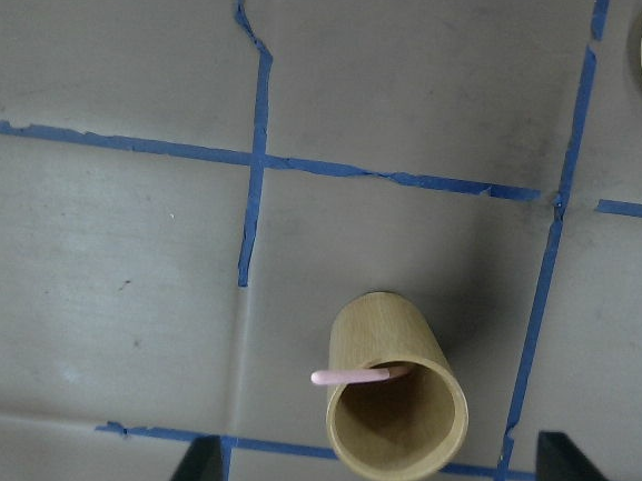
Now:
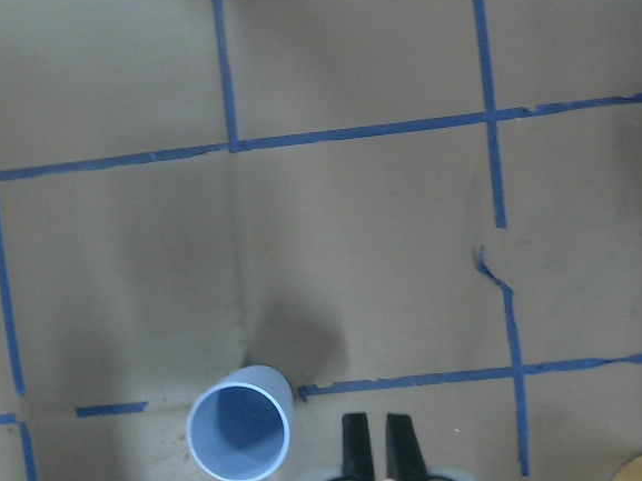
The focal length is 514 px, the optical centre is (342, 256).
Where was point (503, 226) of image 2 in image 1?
out of view
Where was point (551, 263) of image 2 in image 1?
[325, 33]
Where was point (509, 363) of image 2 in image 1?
[249, 149]
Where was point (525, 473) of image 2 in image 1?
[243, 283]
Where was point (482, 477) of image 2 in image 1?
[190, 274]
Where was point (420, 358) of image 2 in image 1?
[143, 116]
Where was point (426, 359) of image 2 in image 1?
[151, 120]
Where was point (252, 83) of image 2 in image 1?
out of view
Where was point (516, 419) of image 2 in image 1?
[246, 218]
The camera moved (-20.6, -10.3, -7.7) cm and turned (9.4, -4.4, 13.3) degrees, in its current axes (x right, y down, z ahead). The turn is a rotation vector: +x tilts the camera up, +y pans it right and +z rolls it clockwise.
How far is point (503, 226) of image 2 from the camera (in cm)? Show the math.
Same point in image 1: out of view, so can't triangulate
Depth by eye ~ 47.7 cm
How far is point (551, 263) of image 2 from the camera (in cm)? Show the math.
Same point in image 1: (325, 33)
Lens distortion: small
Without the rotation = (325, 33) rotated by (-9.4, 4.4, -13.3) degrees = (325, 132)
Shift in x = 325 - 551 = -226 px
Pixels from centre = 325 - 342 = -17 px
Depth = (focal length * move right - pixels from centre * move ahead) / shift = (514 * (-20.6) - (-17) * (-7.7)) / (-226) = (-10588.4 - 130.9) / (-226) = -10719.3 / (-226) = 47.4 cm
